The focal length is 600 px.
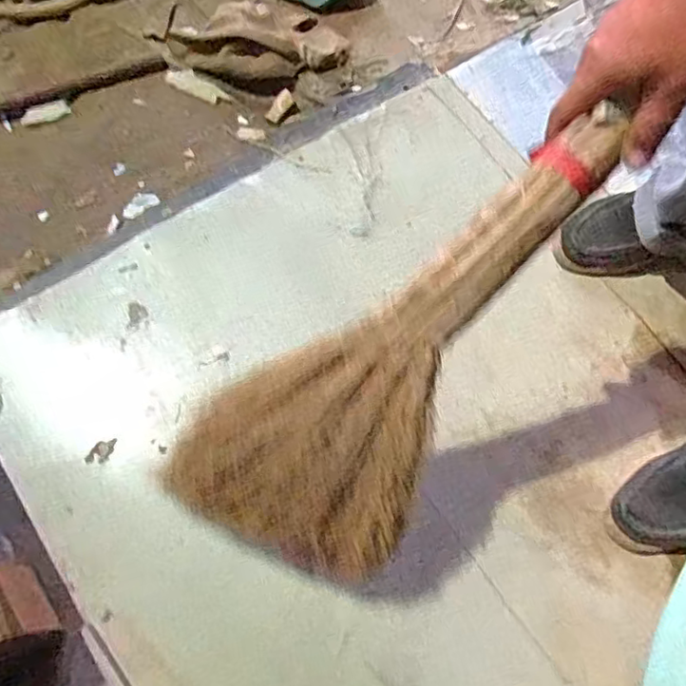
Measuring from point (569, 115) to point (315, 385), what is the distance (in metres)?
0.28

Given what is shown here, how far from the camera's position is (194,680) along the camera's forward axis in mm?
588

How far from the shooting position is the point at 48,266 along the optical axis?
767 mm

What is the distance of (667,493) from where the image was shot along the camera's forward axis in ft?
2.19

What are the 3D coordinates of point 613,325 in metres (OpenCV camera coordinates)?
(0.343, -0.022, 0.765)

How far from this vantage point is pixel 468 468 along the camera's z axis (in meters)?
0.69

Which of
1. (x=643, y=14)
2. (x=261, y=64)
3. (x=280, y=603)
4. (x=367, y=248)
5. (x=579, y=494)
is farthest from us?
(x=261, y=64)

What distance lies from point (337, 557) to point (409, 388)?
17.4 centimetres

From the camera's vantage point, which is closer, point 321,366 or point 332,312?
point 321,366

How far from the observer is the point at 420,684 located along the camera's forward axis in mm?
606

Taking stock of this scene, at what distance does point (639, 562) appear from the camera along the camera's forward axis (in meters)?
0.68

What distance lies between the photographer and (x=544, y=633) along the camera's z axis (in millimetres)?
631

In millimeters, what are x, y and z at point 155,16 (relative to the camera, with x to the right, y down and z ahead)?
(-293, -510, 942)

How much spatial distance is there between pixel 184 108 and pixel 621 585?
0.84 m

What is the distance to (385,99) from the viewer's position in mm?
892

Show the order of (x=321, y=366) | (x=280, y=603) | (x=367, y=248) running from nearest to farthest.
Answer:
1. (x=321, y=366)
2. (x=280, y=603)
3. (x=367, y=248)

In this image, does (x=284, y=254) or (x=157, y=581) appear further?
(x=284, y=254)

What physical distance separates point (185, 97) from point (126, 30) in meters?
0.15

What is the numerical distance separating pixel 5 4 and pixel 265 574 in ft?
3.02

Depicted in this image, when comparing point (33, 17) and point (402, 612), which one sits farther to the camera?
point (33, 17)

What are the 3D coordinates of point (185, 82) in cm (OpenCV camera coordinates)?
(-23.2, -38.5, 89.0)

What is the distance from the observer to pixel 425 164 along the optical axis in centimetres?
82.4

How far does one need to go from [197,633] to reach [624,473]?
510 millimetres
